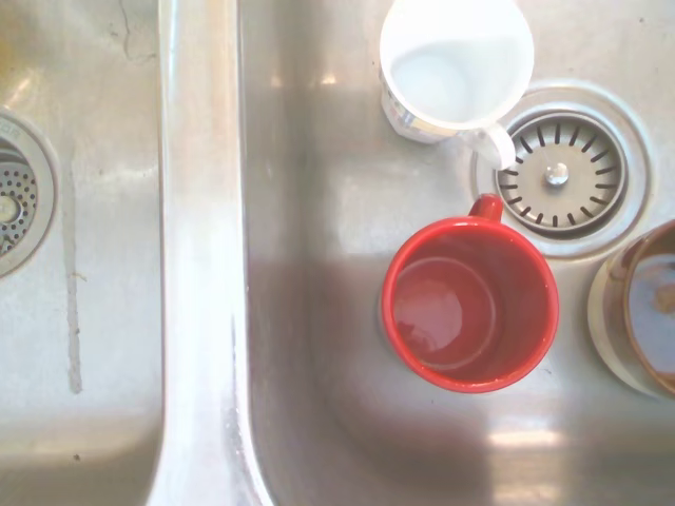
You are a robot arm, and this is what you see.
Someone told to hand over the right one of the drain strainer and the white cup, as seen in this photo, gives the drain strainer. Was that wrong?
no
If the drain strainer slides right in the image, does the sideways gap between it and the white cup get smaller?
no
A horizontal line sweeps down the photo from the top edge. Which of the red mug or the white cup does it touch first?
the white cup
If the hand sits mid-frame, which side of it, right or left, has more room to spare because of the red mug?
left
